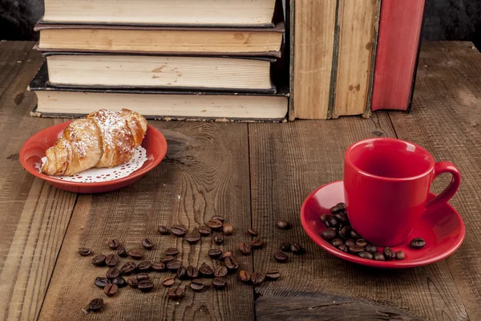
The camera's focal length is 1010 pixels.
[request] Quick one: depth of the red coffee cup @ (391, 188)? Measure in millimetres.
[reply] 709 millimetres.
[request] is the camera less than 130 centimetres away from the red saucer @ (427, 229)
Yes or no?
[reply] Yes.
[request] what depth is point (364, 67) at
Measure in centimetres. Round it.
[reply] 94 centimetres.
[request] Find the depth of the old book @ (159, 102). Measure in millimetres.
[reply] 962 millimetres.
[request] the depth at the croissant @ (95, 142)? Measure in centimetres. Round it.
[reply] 85 centimetres.
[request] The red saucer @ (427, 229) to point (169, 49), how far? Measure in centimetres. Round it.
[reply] 31 centimetres.
